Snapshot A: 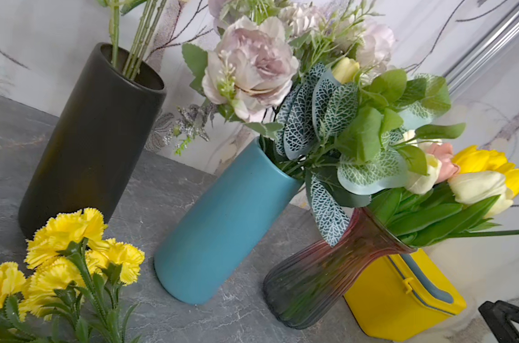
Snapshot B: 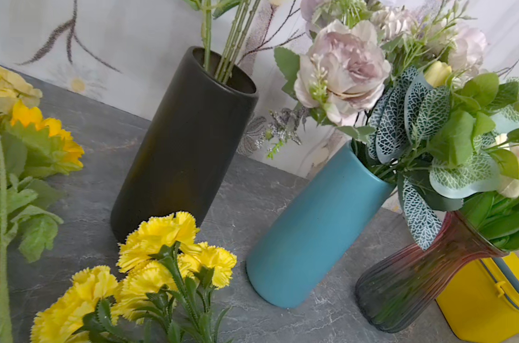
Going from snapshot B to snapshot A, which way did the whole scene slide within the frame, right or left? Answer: Left.
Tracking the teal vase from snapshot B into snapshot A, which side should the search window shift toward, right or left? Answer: Left.
